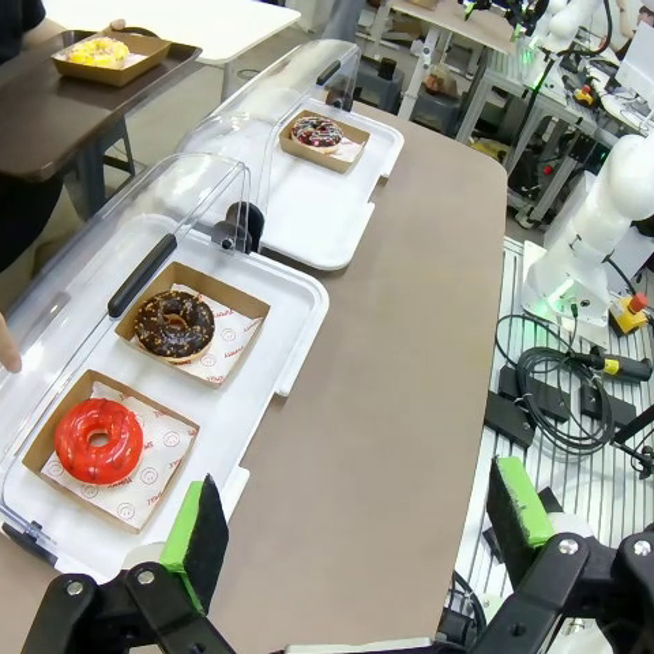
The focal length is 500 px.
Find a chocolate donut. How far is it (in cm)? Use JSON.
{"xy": [173, 326], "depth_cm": 55.8}
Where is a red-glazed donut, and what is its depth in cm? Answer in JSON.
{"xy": [96, 463], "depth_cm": 43.6}
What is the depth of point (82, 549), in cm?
40.4
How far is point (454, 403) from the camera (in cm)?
61.6
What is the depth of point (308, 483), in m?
0.516
